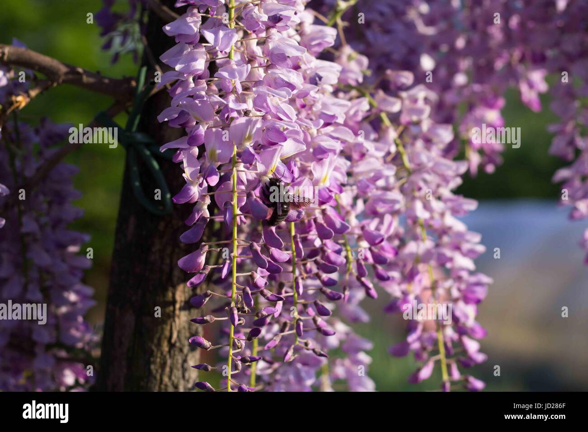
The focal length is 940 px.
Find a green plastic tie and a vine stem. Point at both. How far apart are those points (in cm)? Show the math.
Green plastic tie: at (141, 149), depth ≈ 52.2 cm
Vine stem: at (424, 236), depth ≈ 57.4 cm
Offset across the image ≈ 17.2 cm
Depth offset = 57.4 − 52.2 = 5.2 cm
Distance = √(offset across the image² + depth offset²) = √(17.2² + 5.2²) = 18.0 cm
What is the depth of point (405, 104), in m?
0.584
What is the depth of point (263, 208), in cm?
43.1
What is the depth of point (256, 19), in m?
0.443
